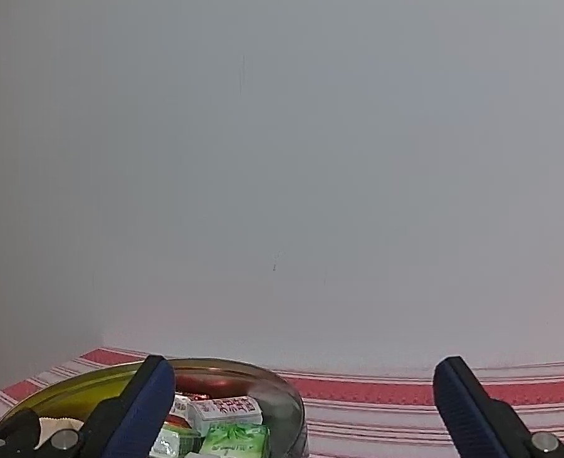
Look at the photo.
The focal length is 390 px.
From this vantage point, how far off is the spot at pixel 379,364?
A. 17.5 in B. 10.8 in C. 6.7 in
A
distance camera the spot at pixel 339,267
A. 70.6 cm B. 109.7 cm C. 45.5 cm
C
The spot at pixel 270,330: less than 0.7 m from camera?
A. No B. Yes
B
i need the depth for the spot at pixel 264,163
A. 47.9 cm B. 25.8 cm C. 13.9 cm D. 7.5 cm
A
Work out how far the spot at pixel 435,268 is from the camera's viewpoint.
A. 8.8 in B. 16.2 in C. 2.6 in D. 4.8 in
B
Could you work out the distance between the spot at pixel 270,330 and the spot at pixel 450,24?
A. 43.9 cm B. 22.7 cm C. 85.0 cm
A
